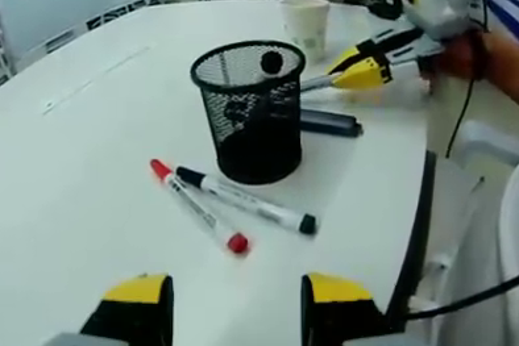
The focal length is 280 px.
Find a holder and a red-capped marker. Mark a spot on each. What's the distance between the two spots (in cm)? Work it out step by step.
Holder: at (250, 108), depth ≈ 19.0 cm
Red-capped marker: at (199, 207), depth ≈ 21.4 cm
Gap in the image plane ≈ 8.4 cm
Depth gap = 21.4 - 19.0 = 2.4 cm
Total distance = √(gap in the image plane² + depth gap²) = √(8.4² + 2.4²) = 8.7 cm
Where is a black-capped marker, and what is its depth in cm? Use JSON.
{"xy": [245, 200], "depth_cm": 21.5}
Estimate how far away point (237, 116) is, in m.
0.197
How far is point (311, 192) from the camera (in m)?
0.223
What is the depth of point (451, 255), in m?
0.212
